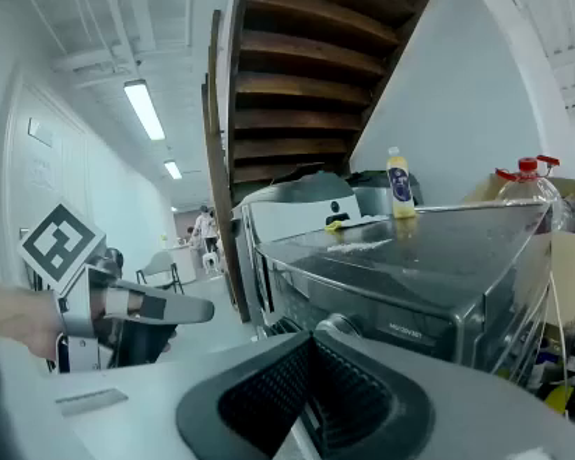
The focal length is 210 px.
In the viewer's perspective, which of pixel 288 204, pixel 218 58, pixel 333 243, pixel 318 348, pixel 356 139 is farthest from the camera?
pixel 356 139

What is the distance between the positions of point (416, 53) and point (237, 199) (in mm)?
1846

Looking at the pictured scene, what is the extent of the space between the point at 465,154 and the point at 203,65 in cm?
236.2

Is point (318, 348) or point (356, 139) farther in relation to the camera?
point (356, 139)

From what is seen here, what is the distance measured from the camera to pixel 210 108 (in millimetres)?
1694

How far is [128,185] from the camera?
2728 millimetres

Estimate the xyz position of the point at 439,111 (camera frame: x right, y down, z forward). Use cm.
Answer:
(94.8, -77.1, 103.4)

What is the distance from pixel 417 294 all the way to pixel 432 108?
1525mm

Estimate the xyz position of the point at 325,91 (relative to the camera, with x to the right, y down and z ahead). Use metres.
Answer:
(0.255, -1.026, 1.383)

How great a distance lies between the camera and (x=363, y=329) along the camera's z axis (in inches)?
6.23

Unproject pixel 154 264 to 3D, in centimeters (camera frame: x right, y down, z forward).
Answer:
(-182.1, 46.9, 269.3)

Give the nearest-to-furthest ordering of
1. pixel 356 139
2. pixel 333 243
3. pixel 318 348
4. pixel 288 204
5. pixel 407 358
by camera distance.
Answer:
pixel 407 358 → pixel 318 348 → pixel 333 243 → pixel 288 204 → pixel 356 139

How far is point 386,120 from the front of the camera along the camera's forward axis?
4.783 feet

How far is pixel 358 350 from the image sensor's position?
0.081 meters

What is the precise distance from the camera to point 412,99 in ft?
3.925

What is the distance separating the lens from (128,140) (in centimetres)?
272.0

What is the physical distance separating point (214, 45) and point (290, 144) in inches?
38.92

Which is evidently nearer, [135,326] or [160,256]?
[135,326]

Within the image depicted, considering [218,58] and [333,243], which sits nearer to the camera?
[333,243]

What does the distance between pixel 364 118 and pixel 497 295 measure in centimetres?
195.6

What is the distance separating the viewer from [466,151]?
94.3cm

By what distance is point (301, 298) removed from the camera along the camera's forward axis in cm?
27.2

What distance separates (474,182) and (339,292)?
1317 millimetres
